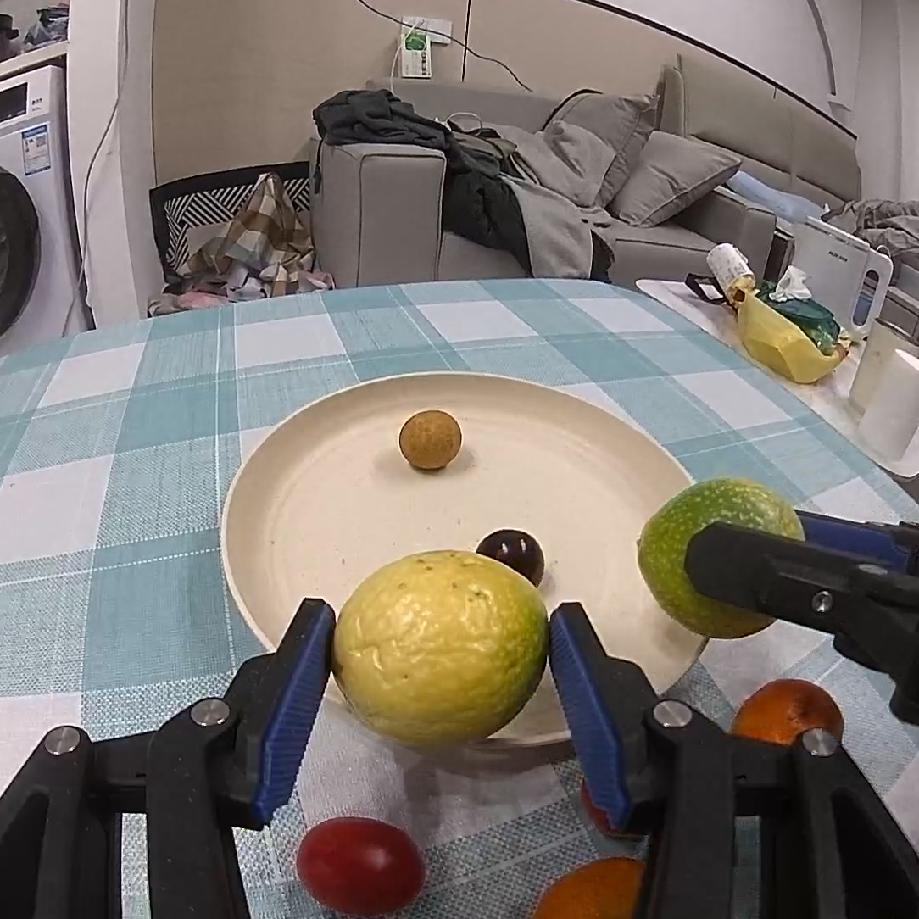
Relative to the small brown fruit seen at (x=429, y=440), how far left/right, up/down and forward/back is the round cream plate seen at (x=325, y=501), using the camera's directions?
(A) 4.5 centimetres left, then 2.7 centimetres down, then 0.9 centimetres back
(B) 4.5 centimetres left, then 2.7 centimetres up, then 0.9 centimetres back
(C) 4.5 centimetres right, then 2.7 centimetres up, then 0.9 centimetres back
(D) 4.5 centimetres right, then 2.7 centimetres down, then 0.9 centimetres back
A

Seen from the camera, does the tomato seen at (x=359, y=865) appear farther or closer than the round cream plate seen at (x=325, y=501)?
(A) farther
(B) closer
B

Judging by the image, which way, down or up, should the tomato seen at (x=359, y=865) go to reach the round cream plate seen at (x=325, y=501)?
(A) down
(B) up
B

